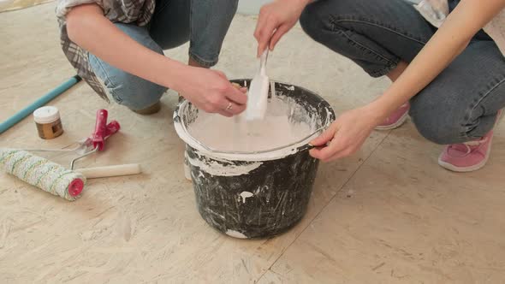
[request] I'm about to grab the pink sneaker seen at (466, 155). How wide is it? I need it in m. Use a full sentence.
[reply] The pink sneaker seen at (466, 155) has a width of 0.07 m.
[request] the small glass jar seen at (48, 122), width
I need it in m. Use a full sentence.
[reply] Measured across, the small glass jar seen at (48, 122) comes to 0.06 m.
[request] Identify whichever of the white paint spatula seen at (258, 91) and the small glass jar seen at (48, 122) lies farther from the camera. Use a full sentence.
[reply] Ranking the white paint spatula seen at (258, 91) and the small glass jar seen at (48, 122) by depth, the farther comes out as the small glass jar.
